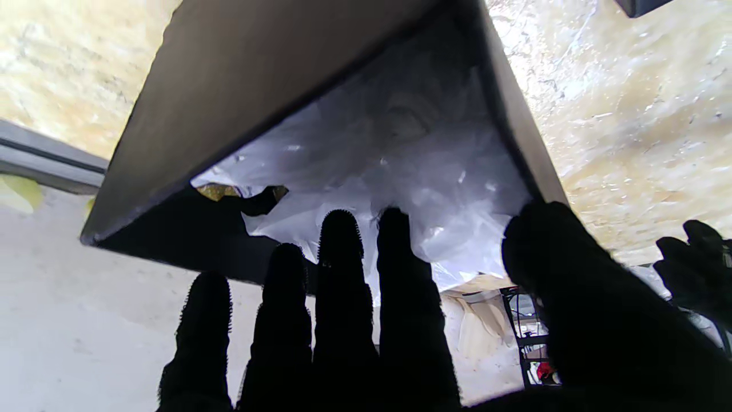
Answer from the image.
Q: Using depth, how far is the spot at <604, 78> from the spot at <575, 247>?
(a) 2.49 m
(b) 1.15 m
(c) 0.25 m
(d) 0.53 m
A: (c)
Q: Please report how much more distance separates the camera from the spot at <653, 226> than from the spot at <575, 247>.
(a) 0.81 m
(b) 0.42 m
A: (b)
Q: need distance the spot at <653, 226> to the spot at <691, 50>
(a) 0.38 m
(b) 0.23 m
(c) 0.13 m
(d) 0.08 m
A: (a)
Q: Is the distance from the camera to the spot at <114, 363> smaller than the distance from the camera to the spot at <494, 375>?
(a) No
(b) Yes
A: (b)
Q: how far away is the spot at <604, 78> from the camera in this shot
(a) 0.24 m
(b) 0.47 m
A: (a)
